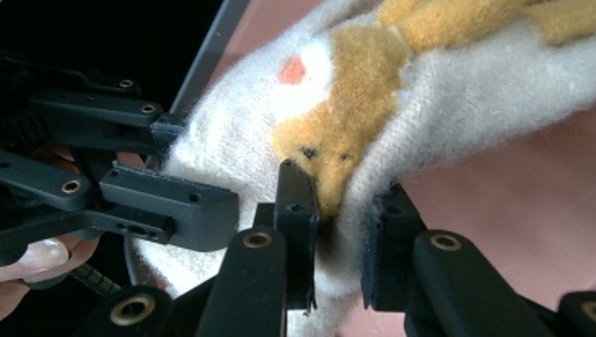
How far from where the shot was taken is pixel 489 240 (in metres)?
0.15

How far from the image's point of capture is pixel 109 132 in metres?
0.14

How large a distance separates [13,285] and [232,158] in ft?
0.49

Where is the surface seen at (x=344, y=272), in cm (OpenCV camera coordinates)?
(1.2, 2.7, 9.2)

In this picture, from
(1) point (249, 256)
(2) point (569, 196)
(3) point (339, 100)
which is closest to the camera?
(1) point (249, 256)

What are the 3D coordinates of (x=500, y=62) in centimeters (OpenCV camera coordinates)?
(5.1, -2.7, 8.8)

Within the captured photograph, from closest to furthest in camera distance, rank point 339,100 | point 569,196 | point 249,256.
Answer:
point 249,256 → point 339,100 → point 569,196

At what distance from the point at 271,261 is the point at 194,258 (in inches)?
2.71

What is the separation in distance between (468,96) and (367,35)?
3.0 centimetres

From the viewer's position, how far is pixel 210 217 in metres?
0.09

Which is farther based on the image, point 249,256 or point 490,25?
point 490,25

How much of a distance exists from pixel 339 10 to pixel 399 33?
3.0cm

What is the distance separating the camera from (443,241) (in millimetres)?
71

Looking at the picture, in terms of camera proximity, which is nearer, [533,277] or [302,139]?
[302,139]

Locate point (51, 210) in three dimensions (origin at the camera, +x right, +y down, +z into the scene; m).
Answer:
(-0.071, 0.012, 0.102)

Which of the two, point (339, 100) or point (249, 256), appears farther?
point (339, 100)

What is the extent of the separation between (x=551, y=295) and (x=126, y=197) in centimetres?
15.6

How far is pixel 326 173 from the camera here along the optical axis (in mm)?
91

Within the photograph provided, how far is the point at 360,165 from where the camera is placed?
90mm

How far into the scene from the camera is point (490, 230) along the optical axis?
152 millimetres

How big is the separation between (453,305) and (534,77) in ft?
0.21

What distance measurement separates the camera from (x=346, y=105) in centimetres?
8.8

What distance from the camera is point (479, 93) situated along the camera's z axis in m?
0.09
